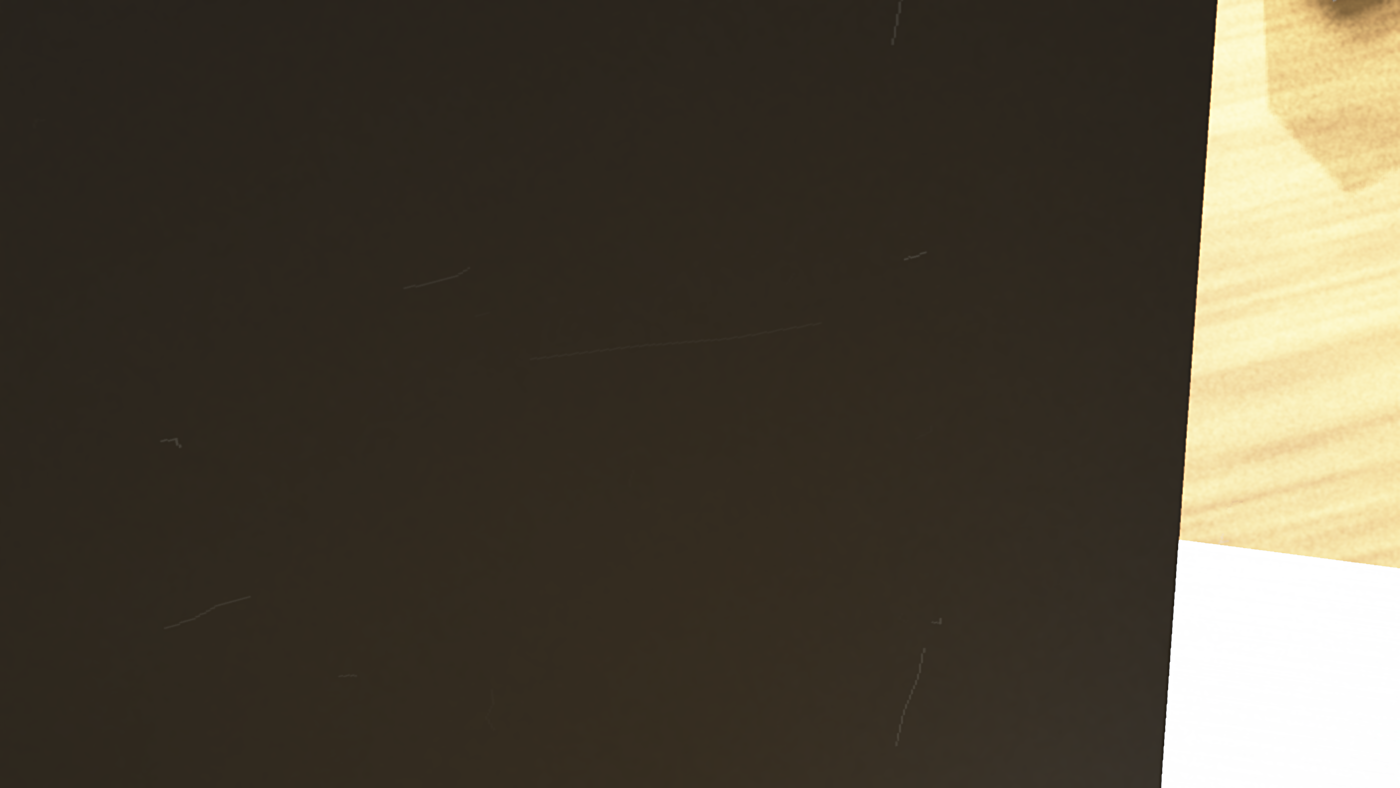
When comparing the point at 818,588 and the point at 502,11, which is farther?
the point at 818,588

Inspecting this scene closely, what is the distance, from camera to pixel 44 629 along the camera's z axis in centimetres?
63.8

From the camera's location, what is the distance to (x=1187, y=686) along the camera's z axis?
3.147 ft

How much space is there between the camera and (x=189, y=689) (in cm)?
65.7

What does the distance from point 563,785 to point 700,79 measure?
14.1 centimetres

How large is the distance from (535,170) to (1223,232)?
44.6 cm

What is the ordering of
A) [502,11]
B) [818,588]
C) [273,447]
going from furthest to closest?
[818,588] > [273,447] > [502,11]

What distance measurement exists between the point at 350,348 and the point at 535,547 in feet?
0.18

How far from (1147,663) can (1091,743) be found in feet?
0.06

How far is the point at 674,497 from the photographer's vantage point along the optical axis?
2.155ft

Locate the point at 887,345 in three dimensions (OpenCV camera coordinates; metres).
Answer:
(0.024, -0.006, 0.645)

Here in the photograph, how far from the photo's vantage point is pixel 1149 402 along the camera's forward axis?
67.3 centimetres

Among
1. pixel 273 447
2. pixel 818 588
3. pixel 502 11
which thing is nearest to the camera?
pixel 502 11

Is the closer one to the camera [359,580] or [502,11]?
[502,11]

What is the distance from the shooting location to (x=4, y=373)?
0.60m

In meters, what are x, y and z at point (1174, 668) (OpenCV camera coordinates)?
(0.089, 0.052, 0.962)

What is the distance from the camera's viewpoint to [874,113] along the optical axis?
1.996 ft

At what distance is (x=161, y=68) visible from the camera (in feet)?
1.85

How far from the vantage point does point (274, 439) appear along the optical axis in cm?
62.2

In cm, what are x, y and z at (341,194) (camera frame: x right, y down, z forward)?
(-4.1, -2.3, 59.0)

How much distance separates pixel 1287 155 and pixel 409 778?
0.40 m

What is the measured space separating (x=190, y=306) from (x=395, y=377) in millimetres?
33
